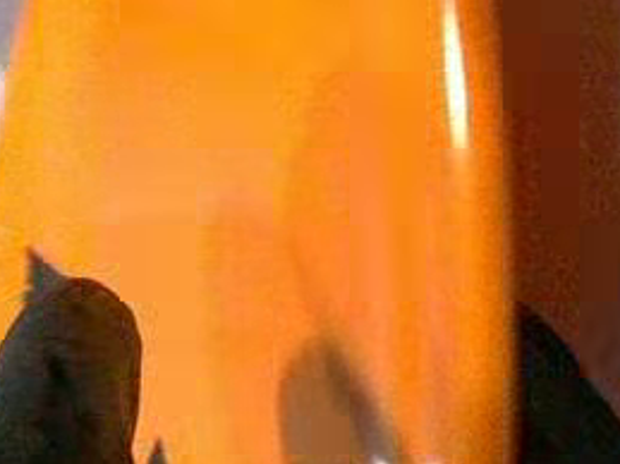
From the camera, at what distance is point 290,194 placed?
0.409 ft

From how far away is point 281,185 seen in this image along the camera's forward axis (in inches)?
5.00

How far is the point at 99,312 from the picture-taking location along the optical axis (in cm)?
8.9

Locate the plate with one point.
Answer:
[245, 171]

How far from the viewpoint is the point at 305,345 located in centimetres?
11.8

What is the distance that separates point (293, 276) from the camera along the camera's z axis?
0.123m

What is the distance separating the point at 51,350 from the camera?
0.079 metres

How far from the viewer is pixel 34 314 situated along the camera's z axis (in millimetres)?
90
